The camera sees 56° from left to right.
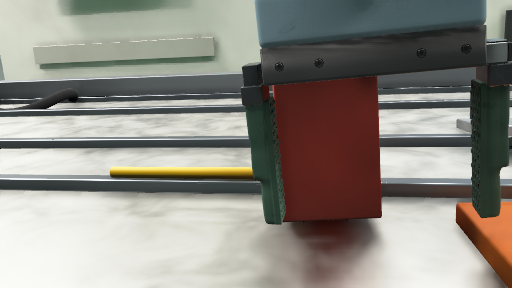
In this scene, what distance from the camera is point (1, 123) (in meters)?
0.843

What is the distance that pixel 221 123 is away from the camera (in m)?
0.728

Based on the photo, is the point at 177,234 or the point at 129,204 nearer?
the point at 177,234

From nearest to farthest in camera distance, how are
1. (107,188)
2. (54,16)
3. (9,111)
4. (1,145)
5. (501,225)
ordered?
(501,225), (107,188), (1,145), (9,111), (54,16)

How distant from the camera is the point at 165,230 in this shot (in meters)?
0.347

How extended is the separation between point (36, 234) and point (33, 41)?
2816 millimetres

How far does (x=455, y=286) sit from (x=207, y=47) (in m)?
2.446

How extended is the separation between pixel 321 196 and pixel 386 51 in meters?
0.116

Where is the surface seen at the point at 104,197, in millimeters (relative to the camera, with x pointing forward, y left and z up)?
(425, 134, -47)

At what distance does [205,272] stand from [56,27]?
9.323 ft

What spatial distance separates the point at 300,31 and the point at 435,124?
448mm

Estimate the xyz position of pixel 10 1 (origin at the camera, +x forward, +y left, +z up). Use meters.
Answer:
(2.804, 1.429, 0.830)

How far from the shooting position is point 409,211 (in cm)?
35.5

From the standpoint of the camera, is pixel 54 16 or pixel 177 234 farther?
pixel 54 16

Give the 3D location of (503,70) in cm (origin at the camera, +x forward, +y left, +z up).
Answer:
(24.2, -12.4, 3.7)

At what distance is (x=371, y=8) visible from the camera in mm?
236

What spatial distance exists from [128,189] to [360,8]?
278 millimetres

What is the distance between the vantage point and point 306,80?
0.825ft

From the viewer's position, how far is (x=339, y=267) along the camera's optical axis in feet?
0.919

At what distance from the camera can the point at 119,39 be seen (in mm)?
2722

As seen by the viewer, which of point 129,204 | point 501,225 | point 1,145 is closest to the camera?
point 501,225

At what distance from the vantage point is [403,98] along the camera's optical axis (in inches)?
33.79

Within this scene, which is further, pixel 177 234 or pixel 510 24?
pixel 510 24
